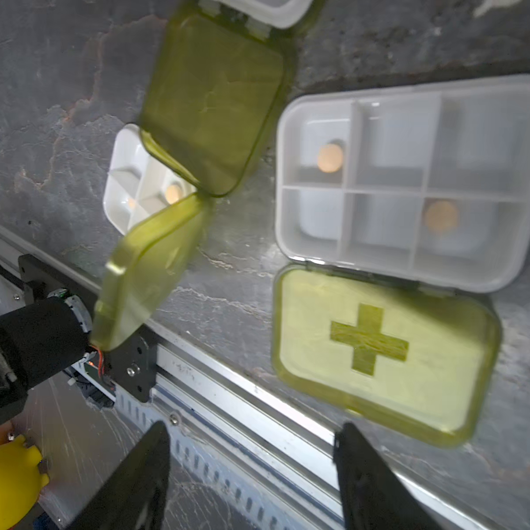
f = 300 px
1. Check whether the open six-cell pillbox at pixel 413,183 lies right of the TCP. Yes or no?
Yes
2. Moving forward 3.4 centimetres along where it's aimed, does the hand stay short of the open six-cell pillbox at pixel 413,183? Yes or no?
Yes
3. in gripper frame, up/down to the open six-cell pillbox at pixel 413,183? Say it as you would aloud.
Six centimetres up
